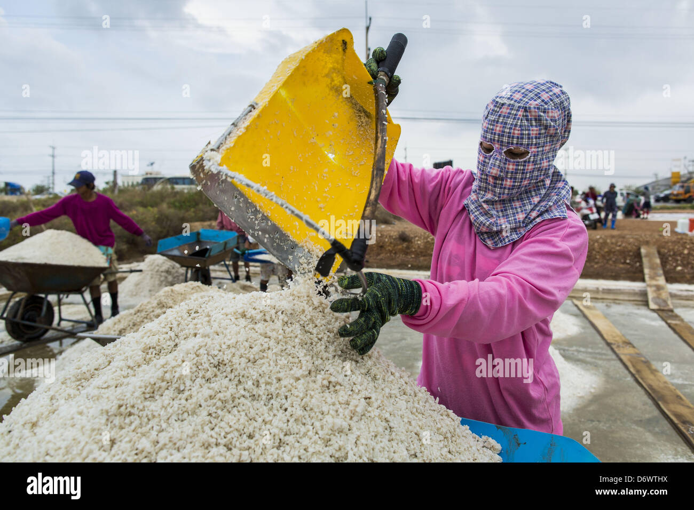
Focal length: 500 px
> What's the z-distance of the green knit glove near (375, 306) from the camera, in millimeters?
838 mm
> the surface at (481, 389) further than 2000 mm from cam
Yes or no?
No
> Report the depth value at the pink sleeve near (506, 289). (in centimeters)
84.5 cm
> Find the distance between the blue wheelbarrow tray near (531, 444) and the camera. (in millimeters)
961 mm
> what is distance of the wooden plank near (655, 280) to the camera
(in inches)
165.8 in
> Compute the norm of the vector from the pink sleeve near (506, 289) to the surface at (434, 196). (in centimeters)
40.3 cm
